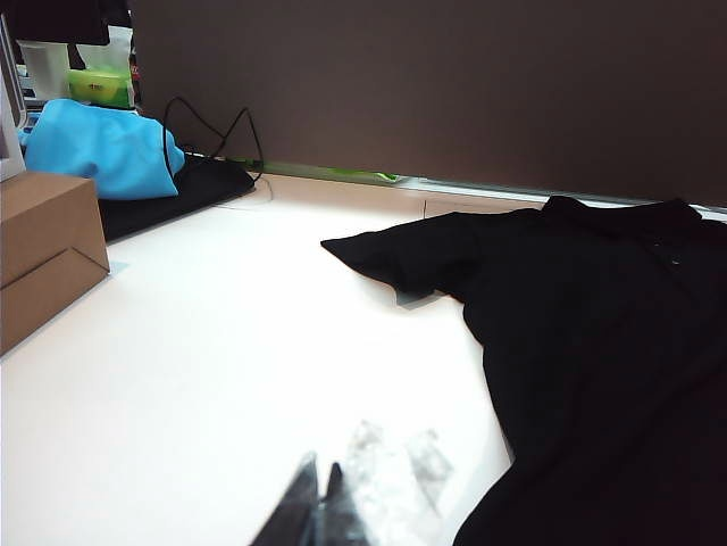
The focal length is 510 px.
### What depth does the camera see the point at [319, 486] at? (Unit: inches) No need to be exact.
11

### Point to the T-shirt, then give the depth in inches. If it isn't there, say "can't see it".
[601, 377], 14 inches

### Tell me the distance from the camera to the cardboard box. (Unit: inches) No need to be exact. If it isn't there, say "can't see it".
15

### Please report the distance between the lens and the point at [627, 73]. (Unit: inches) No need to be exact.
25

